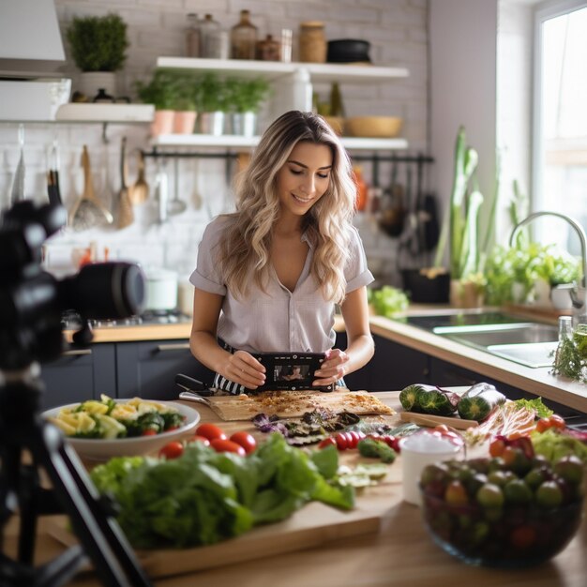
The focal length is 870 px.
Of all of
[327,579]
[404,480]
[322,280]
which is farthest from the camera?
[322,280]

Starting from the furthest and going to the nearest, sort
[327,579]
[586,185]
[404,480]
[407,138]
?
[407,138] → [586,185] → [404,480] → [327,579]

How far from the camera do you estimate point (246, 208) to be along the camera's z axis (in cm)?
260

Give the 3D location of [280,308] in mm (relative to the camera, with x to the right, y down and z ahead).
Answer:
(-38, 46, 2609)

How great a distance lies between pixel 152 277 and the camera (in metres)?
4.10

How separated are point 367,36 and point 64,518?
3.82m

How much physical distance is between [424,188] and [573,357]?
7.95 feet

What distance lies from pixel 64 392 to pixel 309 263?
1592 millimetres

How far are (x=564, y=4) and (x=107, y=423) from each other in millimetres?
3242

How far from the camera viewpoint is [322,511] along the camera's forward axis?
1458 millimetres

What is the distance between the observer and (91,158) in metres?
4.34

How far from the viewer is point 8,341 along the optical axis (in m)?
1.07

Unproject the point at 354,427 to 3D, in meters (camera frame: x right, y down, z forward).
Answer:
(0.14, 0.30, 1.98)

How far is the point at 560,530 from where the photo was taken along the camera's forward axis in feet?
4.20

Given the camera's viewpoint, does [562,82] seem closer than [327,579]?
No

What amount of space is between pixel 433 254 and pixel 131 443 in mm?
3434

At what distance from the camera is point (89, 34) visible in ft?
13.4

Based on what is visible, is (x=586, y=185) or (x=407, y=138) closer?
(x=586, y=185)

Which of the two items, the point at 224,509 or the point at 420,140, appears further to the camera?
the point at 420,140

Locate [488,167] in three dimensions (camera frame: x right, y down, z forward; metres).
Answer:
(0.98, -0.63, 4.39)

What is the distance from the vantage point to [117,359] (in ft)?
12.5

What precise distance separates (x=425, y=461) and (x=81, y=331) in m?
0.64

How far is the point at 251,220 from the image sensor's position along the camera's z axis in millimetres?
2590
